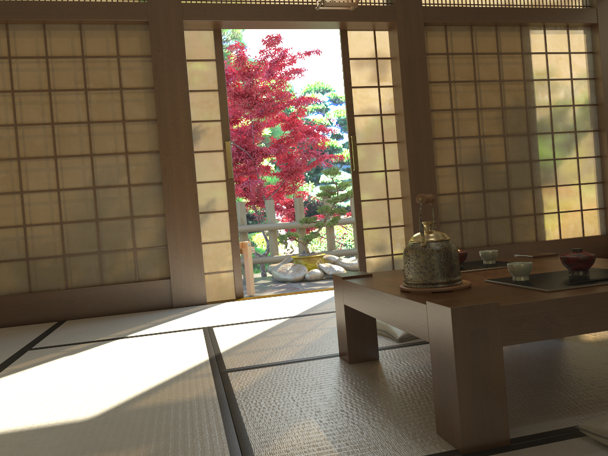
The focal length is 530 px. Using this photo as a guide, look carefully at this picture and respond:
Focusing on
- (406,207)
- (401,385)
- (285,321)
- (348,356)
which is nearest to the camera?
(401,385)

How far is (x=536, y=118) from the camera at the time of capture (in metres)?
4.91

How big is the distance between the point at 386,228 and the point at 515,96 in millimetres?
1733

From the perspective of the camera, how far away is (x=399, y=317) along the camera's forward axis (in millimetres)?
1555

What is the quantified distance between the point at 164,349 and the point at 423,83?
318 centimetres

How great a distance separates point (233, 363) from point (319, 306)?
1389 mm

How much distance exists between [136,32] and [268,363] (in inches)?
120

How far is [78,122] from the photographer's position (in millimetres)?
4000

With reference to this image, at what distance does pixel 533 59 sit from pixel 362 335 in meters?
3.94

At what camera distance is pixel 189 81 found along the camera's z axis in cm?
431

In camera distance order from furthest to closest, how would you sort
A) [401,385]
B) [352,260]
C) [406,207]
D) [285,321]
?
[352,260]
[406,207]
[285,321]
[401,385]

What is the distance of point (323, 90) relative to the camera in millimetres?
10924

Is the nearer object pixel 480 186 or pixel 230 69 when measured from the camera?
pixel 480 186

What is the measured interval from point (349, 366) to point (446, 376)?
82 centimetres

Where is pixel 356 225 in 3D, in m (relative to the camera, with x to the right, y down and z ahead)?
(0.46, -0.02, 4.61)

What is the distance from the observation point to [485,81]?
479 cm

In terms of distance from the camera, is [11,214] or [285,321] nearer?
[285,321]

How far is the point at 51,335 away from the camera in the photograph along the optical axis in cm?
331

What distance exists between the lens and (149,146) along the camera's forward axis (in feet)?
13.5

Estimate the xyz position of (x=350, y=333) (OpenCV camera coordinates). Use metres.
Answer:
(0.18, 0.42, 2.10)

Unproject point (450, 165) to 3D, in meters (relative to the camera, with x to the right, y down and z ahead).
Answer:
(1.31, -0.55, 4.70)

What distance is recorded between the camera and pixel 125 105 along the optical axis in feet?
13.4

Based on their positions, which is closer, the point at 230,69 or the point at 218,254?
the point at 218,254
